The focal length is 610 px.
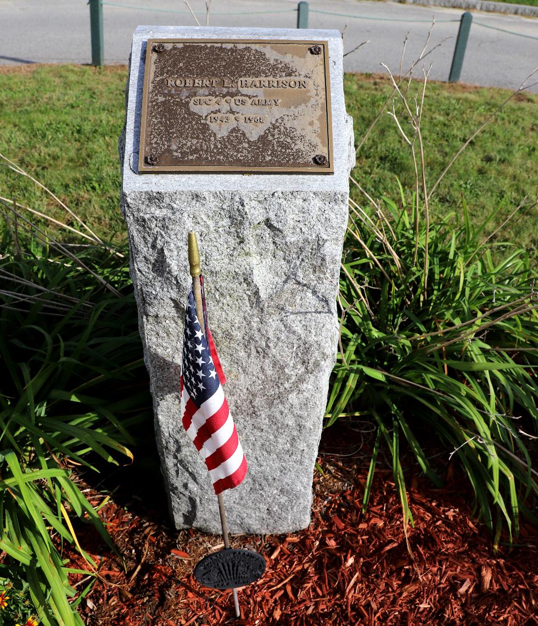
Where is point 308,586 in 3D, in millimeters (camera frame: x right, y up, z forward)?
(161, -1110, 2455)

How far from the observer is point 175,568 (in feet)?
8.18

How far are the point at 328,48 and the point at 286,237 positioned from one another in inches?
27.7

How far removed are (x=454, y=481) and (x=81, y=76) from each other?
6.60 meters

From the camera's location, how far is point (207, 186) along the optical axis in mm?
1894

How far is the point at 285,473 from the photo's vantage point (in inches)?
96.7

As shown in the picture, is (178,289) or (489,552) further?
(489,552)

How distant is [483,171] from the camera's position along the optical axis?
18.2ft

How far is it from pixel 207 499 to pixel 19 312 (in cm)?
142

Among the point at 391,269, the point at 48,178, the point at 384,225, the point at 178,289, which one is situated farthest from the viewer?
the point at 48,178

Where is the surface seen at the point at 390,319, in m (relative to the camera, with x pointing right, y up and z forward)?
(0.61, -0.03, 3.03)

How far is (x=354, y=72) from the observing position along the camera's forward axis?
800cm

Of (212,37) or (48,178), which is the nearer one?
(212,37)

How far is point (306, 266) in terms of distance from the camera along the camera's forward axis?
199cm

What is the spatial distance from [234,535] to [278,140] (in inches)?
66.8

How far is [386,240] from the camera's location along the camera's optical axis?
9.93 ft

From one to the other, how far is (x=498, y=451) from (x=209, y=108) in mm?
1970

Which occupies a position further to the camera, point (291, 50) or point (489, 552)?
point (489, 552)

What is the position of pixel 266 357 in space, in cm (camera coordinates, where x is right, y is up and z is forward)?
(-1, -16, 214)

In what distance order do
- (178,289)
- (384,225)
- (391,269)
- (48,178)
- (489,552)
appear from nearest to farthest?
(178,289), (489,552), (391,269), (384,225), (48,178)

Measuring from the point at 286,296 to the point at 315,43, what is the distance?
2.88ft

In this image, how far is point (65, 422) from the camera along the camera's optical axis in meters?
2.55

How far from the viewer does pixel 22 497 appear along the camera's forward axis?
2.28m
